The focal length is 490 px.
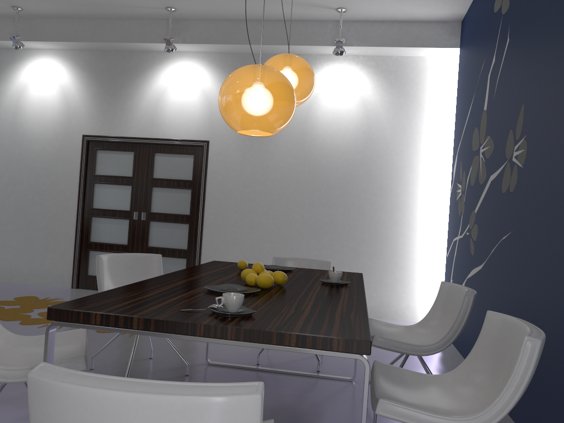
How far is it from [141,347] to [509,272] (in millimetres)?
2859

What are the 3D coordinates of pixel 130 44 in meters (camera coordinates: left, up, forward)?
(1.93, 2.12, 6.22)

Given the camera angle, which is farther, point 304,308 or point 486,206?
point 486,206

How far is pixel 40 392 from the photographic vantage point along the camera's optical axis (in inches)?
39.5

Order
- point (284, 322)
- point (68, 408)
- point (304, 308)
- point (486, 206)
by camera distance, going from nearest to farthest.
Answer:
point (68, 408) < point (284, 322) < point (304, 308) < point (486, 206)

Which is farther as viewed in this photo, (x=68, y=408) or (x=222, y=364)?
(x=222, y=364)

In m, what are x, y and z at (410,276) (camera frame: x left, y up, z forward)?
(-1.55, -0.78, 5.88)

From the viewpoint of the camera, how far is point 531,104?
3.05 meters

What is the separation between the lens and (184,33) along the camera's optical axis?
6042 mm

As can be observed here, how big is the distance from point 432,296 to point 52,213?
16.6 feet

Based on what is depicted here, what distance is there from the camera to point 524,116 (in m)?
3.18

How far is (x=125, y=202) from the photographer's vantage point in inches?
255

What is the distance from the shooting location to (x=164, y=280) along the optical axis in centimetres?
253

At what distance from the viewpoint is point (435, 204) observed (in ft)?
19.2

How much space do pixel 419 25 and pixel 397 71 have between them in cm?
58

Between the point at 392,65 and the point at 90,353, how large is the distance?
4.58 m

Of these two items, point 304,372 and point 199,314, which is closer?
point 199,314

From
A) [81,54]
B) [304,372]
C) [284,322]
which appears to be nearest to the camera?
[284,322]

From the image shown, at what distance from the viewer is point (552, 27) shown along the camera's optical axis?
9.18ft

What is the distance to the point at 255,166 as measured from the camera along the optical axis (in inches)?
243

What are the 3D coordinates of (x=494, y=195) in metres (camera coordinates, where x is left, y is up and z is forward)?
(-1.63, 0.12, 3.73)

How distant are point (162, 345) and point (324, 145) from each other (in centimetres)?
315

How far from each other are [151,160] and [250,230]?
1.62 meters
